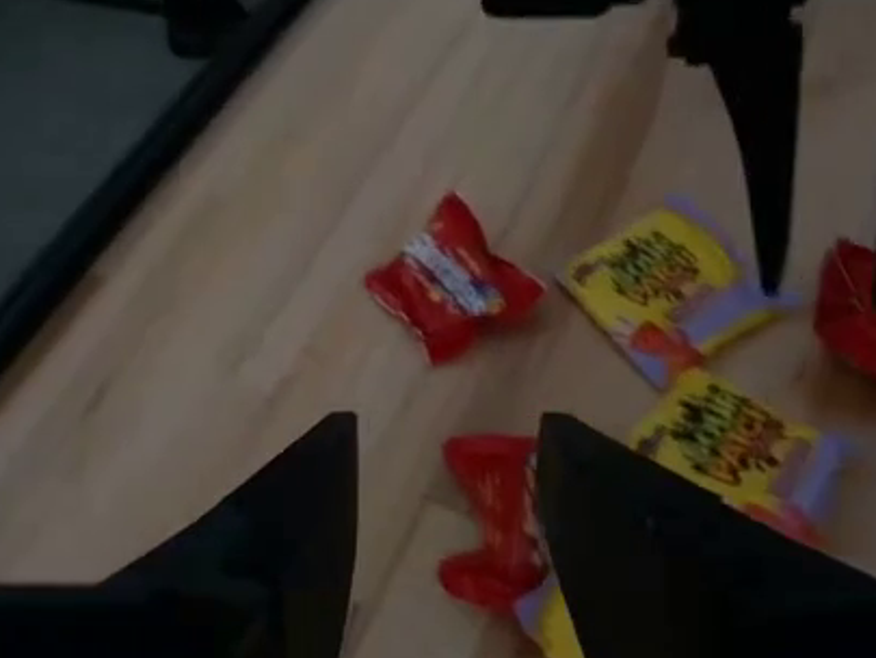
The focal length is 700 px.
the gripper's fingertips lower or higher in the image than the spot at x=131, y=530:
higher
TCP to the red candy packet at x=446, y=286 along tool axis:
0.23m
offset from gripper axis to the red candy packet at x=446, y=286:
0.02m right and 0.04m down
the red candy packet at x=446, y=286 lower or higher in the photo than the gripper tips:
higher
